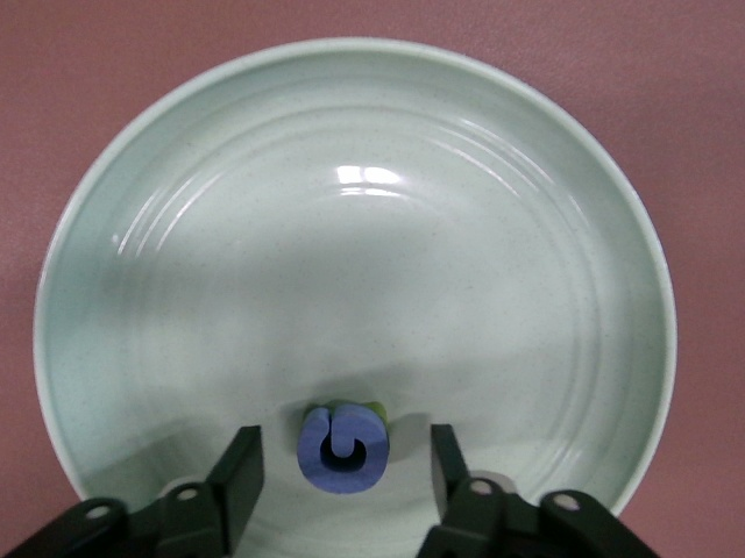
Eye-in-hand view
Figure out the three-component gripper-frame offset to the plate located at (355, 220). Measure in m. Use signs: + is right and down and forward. +0.004, -0.081, -0.005
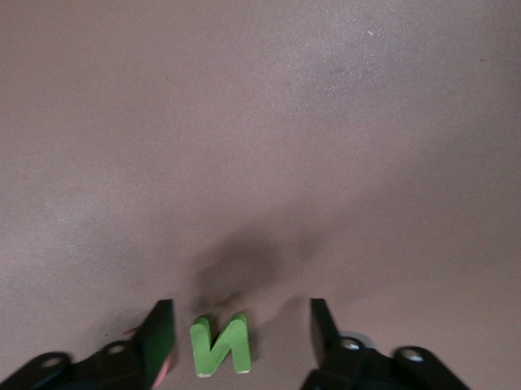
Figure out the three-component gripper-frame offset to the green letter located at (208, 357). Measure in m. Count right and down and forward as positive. -0.018, +0.028, +0.002
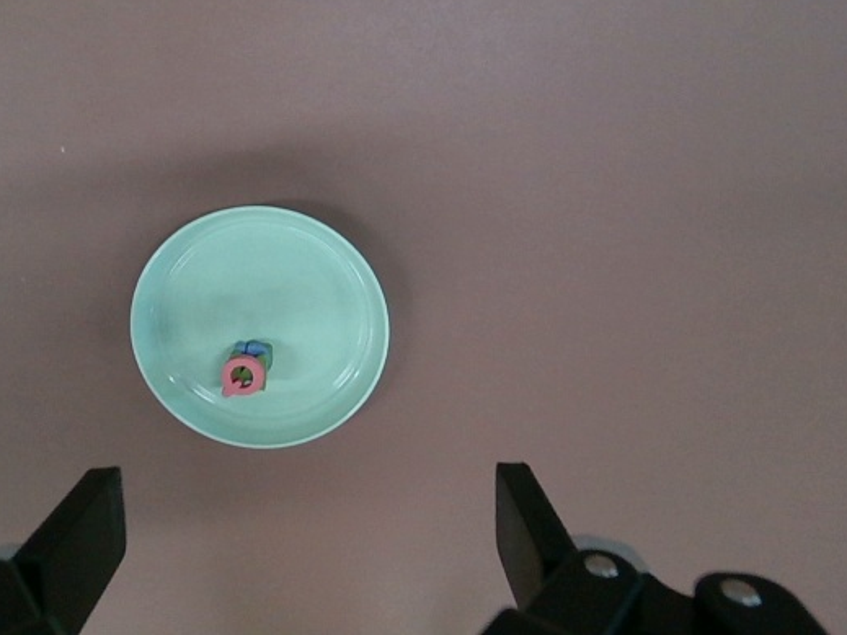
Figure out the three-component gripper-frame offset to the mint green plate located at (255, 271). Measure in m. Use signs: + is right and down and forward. -0.060, -0.002, +0.330
